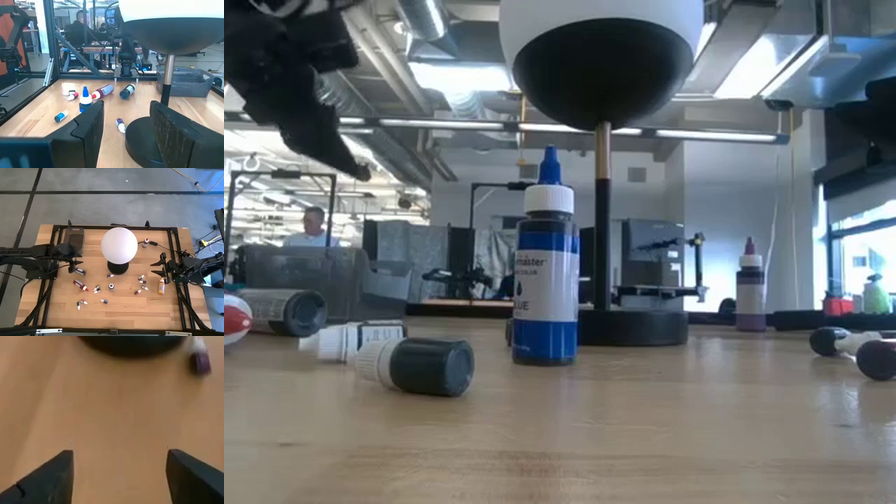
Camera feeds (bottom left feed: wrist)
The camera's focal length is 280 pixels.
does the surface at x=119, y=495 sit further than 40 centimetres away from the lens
nope
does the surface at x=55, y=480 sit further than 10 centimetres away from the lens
nope
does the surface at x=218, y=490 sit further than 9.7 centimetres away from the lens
nope
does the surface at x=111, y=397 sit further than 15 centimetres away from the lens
yep
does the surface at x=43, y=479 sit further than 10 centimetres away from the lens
nope
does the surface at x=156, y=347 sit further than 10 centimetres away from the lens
yep
